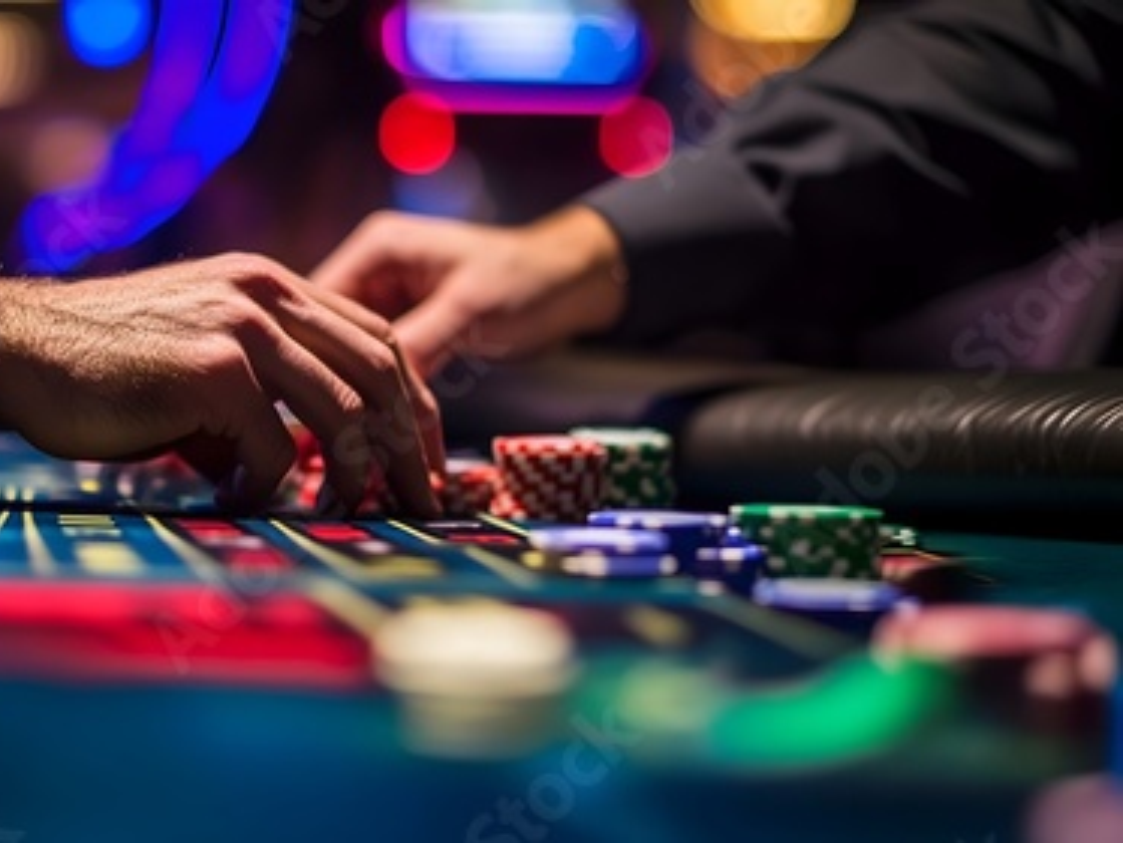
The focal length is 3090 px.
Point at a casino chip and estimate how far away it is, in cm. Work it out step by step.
Position in the image: (477, 675)
Opposite edges: (374, 660), (567, 687)
Size in pixels = √((567 - 374)² + (687 - 660)²) = 195 px
True size ≈ 3.8 cm
Distance from the camera = focal length · true size / size in pixels = 3090 · 3.8 / 195 = 60.2 cm
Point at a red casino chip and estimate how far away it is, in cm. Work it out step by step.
Position in the image: (1016, 660)
Opposite edges: (883, 621), (1109, 687)
Size in pixels = √((1109 - 883)² + (687 - 621)²) = 235 px
True size ≈ 4.6 cm
Distance from the camera = focal length · true size / size in pixels = 3090 · 4.6 / 235 = 60.5 cm
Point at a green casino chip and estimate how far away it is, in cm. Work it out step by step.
Position in the image: (814, 537)
Opposite edges: (733, 519), (880, 549)
Size in pixels = √((880 - 733)² + (549 - 519)²) = 150 px
True size ≈ 3.9 cm
Distance from the camera = focal length · true size / size in pixels = 3090 · 3.9 / 150 = 80.3 cm
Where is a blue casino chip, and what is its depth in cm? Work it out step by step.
Position in the image: (672, 528)
Opposite edges: (591, 513), (727, 537)
Size in pixels = √((727 - 591)² + (537 - 513)²) = 138 px
True size ≈ 3.7 cm
Distance from the camera = focal length · true size / size in pixels = 3090 · 3.7 / 138 = 82.8 cm
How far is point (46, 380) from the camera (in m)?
0.93
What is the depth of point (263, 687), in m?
0.61
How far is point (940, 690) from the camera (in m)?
0.60
